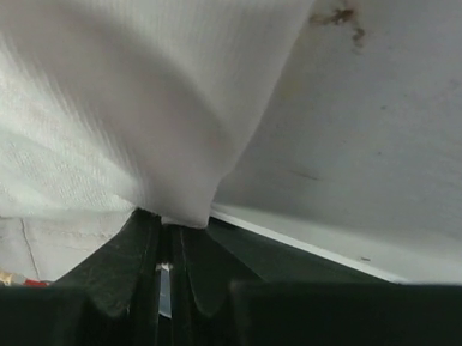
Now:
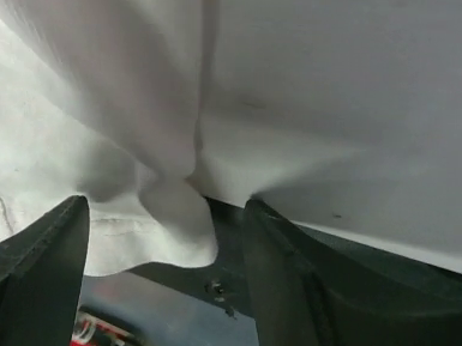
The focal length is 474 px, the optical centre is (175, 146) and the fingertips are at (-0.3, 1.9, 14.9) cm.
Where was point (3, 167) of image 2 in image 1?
[29, 206]
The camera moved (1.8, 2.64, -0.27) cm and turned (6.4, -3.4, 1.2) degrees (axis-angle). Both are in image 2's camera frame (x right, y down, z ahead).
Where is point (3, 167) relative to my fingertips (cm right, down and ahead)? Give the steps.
Same point in image 1: (29, 206)
Lens distortion: small
With the camera's turn undone = (29, 206) rotated by (-6.4, 3.4, -1.2) degrees = (58, 262)
Shift in y = 262 - 167 = 95 px
Pixels from centre = 262 - 146 = 116 px
Depth = (focal length · move down - pixels from centre · move ahead) / shift = (474 · 2.64 - 116 · (-0.27)) / 95 = (1251.36 - (-31.32)) / 95 = 1282.68 / 95 = 13.5 cm
Right of the camera = (x - centre x) · depth / focal length = (3 - 175) · 13.5 / 474 = -4.9 cm
Down from the camera = (y - centre y) · depth / focal length = (167 - 146) · 13.5 / 474 = 0.6 cm
Offset = (right, down, depth) - fingertips = (-4.9, 0.6, 13.5) - (-0.3, 1.9, 14.9) = (-4.6, -1.3, -1.4) cm
Between the fingers? no
